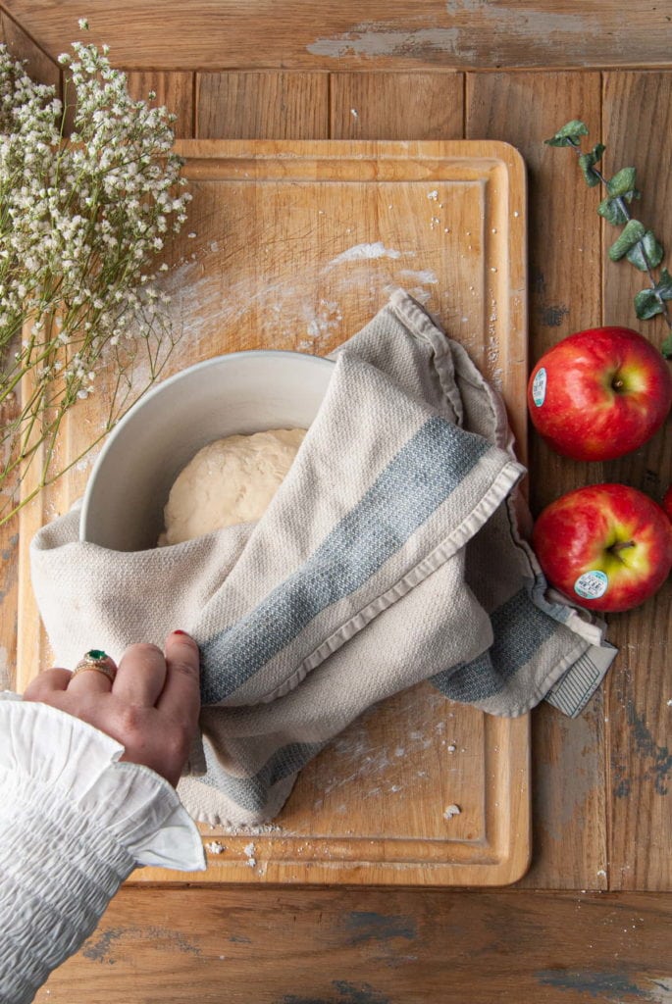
grip width for the red apple at pixel (x=599, y=393) - 8.0 centimeters.
the white ceramic bowl at pixel (x=187, y=430) distance from the red apple at pixel (x=599, y=393) - 22.3 centimeters.
line length the ball of dough at pixel (x=228, y=483) to the linen kitchen towel at pixel (x=344, y=576) - 8.7 centimeters.
